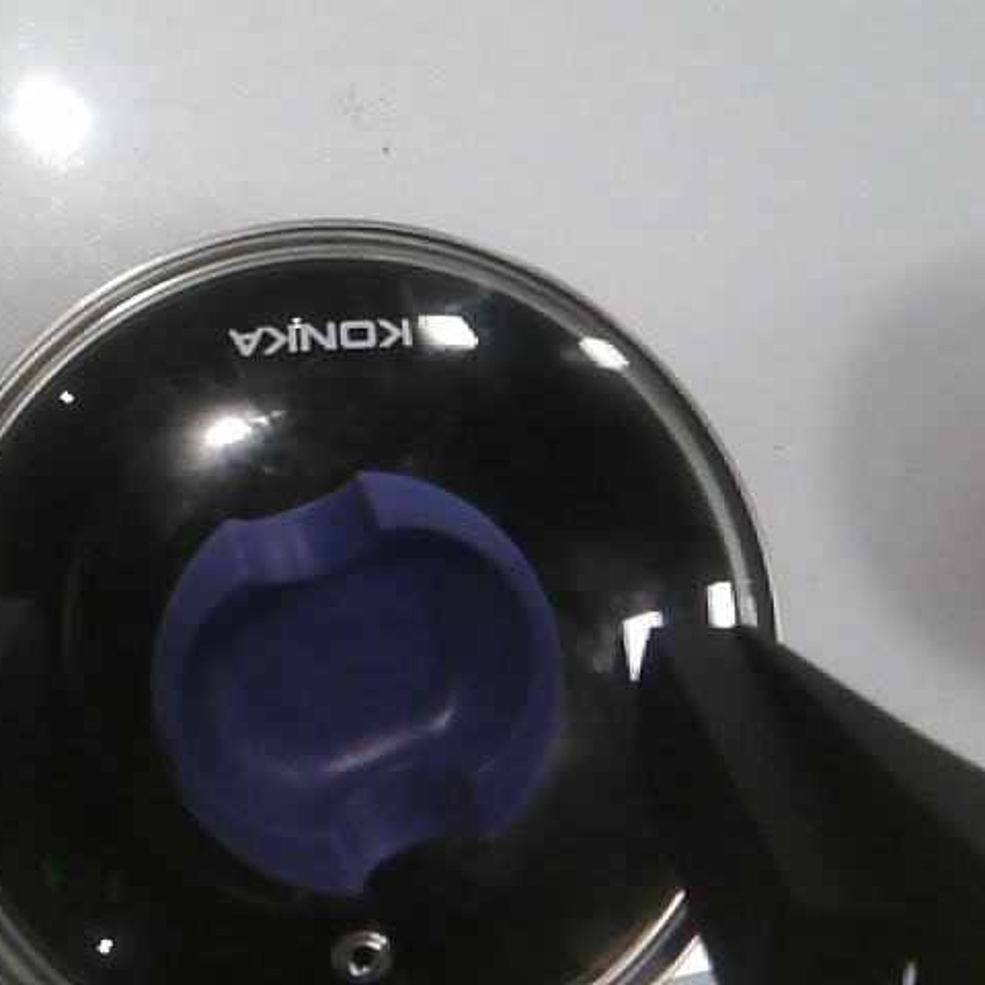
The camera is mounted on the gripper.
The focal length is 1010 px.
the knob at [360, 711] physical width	57 mm
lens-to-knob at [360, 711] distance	146 mm
